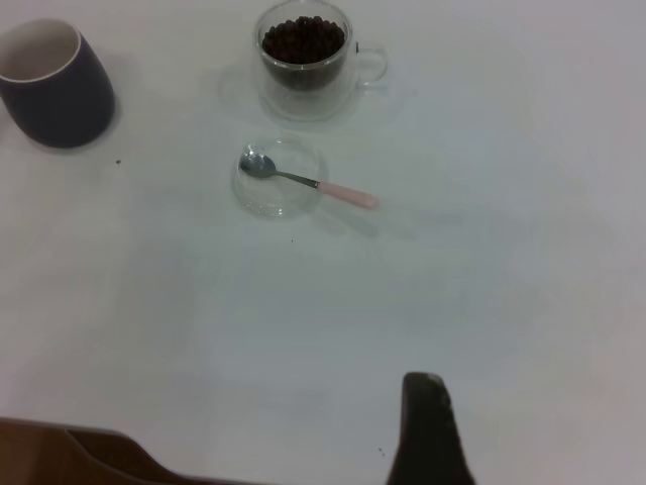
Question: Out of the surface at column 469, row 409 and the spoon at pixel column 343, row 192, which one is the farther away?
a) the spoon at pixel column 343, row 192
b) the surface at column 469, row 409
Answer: a

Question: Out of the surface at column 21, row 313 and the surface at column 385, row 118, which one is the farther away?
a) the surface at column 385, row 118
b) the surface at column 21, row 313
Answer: a

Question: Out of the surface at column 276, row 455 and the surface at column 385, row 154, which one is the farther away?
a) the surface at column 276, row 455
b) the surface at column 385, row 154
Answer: b

